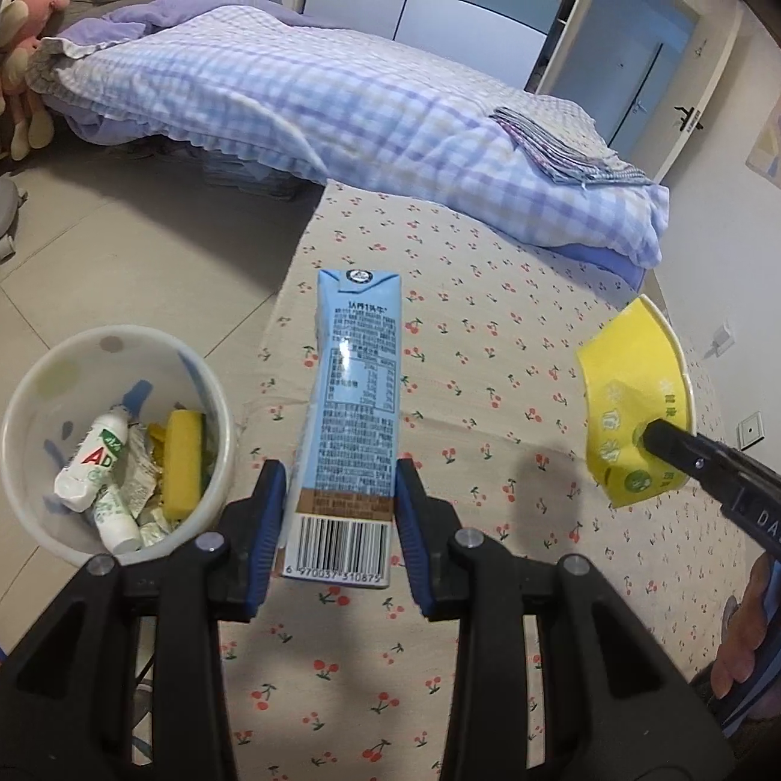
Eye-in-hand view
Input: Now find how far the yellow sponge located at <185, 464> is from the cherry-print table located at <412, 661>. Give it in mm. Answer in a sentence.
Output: As the crow flies, the cherry-print table located at <412, 661> to the yellow sponge located at <185, 464> is 221 millimeters.
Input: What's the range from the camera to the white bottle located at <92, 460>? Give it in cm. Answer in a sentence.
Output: The white bottle located at <92, 460> appears at a camera distance of 26.5 centimeters.
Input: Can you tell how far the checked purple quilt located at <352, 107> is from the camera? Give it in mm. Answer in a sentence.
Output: In this image, the depth of the checked purple quilt located at <352, 107> is roughly 459 millimeters.
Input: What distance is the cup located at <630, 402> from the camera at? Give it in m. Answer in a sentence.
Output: In camera coordinates, the cup located at <630, 402> has a depth of 0.154 meters.
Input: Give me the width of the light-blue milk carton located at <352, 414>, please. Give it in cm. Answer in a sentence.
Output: In reality, the light-blue milk carton located at <352, 414> is 3.0 centimeters wide.
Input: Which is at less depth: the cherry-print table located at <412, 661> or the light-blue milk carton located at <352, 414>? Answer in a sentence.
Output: For the cherry-print table located at <412, 661> versus the light-blue milk carton located at <352, 414>, closer to the camera is the light-blue milk carton.
